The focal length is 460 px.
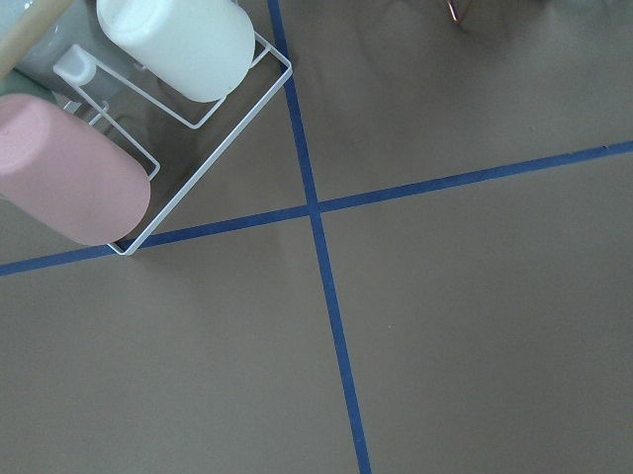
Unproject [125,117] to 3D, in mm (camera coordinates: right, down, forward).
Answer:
(-173, -111, 414)

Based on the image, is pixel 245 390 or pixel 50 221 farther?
pixel 245 390

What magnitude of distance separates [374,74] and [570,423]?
34.5 centimetres

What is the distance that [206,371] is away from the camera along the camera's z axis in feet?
1.30

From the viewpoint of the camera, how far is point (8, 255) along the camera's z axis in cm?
40.9

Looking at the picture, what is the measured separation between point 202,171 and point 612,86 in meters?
0.37

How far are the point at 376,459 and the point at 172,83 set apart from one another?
1.108 ft

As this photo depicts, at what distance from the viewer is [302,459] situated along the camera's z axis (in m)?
0.39

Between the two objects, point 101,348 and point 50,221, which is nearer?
point 50,221

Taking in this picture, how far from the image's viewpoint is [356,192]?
40.6 cm

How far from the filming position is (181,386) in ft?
1.30

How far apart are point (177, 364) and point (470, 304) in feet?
0.85

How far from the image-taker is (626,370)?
0.39 meters

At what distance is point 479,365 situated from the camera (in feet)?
1.29

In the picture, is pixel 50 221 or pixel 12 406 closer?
pixel 50 221

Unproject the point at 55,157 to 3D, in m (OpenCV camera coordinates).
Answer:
(-0.150, -0.047, 0.265)

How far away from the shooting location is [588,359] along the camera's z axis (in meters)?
0.39

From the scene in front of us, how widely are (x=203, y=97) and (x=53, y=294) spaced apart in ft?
0.74

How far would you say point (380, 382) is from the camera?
394mm

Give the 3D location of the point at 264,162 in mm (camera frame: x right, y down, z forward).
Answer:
(-47, -69, 409)

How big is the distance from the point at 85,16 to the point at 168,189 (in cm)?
15.8
